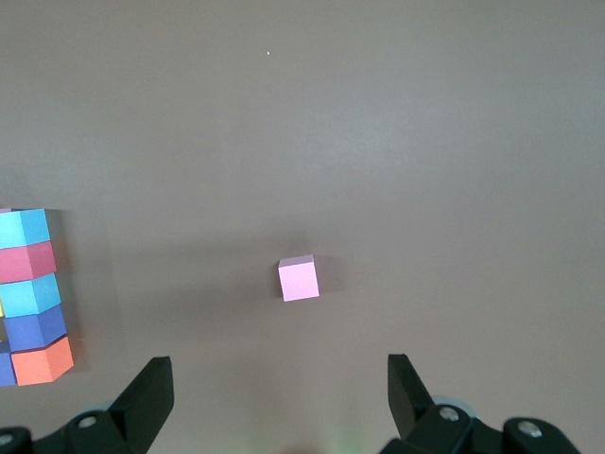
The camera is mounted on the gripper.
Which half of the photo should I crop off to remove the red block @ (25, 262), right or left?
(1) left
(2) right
1
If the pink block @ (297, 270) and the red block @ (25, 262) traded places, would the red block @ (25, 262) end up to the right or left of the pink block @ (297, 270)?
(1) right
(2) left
1
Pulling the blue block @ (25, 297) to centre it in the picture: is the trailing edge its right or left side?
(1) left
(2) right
1
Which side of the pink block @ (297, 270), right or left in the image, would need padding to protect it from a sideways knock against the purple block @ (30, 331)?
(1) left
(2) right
1
